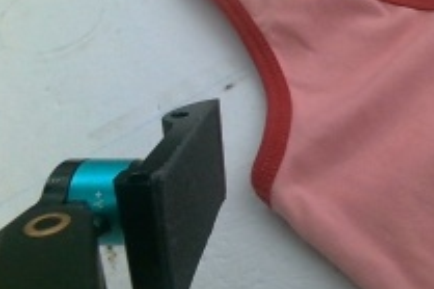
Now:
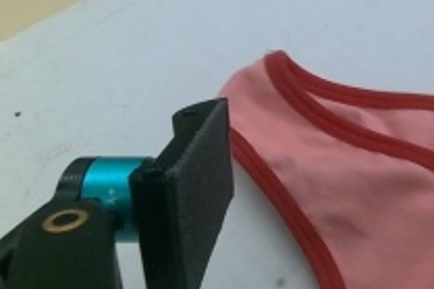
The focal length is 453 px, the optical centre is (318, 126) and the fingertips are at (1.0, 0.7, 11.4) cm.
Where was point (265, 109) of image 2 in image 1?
out of view
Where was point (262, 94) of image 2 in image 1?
out of view
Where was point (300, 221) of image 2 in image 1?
[250, 29]
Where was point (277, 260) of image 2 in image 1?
[228, 70]
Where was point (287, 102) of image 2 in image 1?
out of view
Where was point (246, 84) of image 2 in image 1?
out of view
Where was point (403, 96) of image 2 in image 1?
out of view
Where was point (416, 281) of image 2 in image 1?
[352, 82]
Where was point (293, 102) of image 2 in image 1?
out of view
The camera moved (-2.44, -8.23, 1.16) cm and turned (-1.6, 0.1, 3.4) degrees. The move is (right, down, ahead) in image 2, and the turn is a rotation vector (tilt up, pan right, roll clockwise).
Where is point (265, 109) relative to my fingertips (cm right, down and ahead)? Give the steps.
Same point in image 1: out of view, so can't triangulate
Depth by eye ≈ 21.8 cm
Right of the camera = (x - centre x) × depth / focal length = (265 - 318) × 21.8 / 453 = -2.6 cm
Down from the camera = (y - centre y) × depth / focal length = (109 - 126) × 21.8 / 453 = -0.8 cm
Offset = (right, down, depth) - fingertips = (-2.6, -0.8, 21.8) - (1.0, 0.7, 11.4) = (-3.6, -1.5, 10.4) cm
Would the fingertips close on that exact spot? no
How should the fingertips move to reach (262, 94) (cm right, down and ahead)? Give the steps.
Same point in image 1: out of view, so can't triangulate
Depth by eye ≈ 21.8 cm
Right of the camera = (x - centre x) × depth / focal length = (262 - 318) × 21.8 / 453 = -2.7 cm
Down from the camera = (y - centre y) × depth / focal length = (94 - 126) × 21.8 / 453 = -1.5 cm
Offset = (right, down, depth) - fingertips = (-2.7, -1.5, 21.8) - (1.0, 0.7, 11.4) = (-3.7, -2.2, 10.4) cm
Would the fingertips close on that exact spot? no
